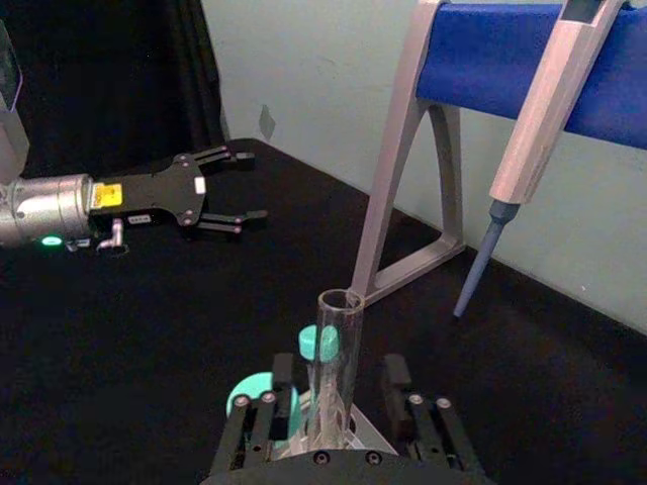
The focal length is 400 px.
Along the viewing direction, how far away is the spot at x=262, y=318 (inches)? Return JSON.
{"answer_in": 16}
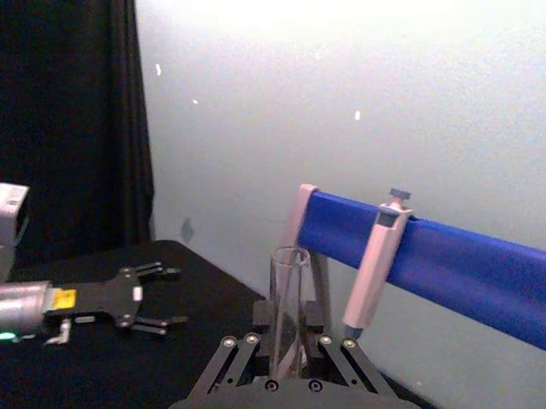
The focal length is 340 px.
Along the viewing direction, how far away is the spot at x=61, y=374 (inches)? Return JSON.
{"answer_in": 17}
